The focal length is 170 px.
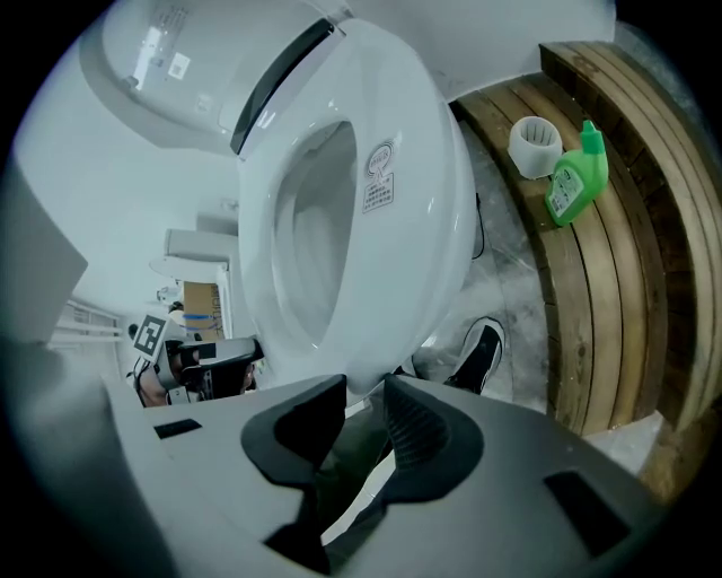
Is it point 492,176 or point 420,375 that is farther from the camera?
point 420,375

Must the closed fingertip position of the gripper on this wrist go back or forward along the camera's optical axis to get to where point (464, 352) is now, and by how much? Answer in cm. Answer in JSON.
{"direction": "forward", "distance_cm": 32.1}

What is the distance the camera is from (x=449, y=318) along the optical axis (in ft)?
1.63

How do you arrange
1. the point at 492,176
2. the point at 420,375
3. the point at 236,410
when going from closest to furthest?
the point at 236,410 → the point at 492,176 → the point at 420,375

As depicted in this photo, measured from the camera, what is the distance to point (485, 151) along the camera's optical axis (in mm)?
384

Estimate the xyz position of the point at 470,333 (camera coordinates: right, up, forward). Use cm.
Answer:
(31.1, -12.1, 44.1)

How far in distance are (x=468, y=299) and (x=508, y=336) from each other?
0.16 m

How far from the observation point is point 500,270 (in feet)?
1.33

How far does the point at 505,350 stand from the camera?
39.2 centimetres

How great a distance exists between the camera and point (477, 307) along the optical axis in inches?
17.57

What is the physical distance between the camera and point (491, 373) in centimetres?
37.2

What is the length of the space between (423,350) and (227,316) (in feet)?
3.55

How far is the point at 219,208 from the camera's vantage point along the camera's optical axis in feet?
2.16

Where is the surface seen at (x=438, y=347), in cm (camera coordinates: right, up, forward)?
(24.4, -18.1, 51.8)

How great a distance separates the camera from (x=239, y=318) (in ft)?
2.51

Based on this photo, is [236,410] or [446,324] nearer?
[236,410]

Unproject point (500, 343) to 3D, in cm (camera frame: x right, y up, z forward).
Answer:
(36.5, -13.9, 37.4)

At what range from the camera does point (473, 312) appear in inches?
17.87

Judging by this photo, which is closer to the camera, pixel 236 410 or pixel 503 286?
pixel 236 410

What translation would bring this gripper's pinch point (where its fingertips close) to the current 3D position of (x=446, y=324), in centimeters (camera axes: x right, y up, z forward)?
(26.8, -5.0, 39.7)

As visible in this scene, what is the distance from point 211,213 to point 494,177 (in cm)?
123.0

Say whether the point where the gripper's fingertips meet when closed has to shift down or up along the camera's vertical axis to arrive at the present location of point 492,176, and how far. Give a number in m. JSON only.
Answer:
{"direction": "up", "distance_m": 0.405}

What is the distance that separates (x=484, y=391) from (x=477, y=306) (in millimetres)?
269

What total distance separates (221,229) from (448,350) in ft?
4.27

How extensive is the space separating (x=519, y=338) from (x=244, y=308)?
114.4 centimetres

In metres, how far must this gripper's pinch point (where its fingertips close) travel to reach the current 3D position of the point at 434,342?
0.50

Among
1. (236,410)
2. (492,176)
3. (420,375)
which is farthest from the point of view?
(420,375)
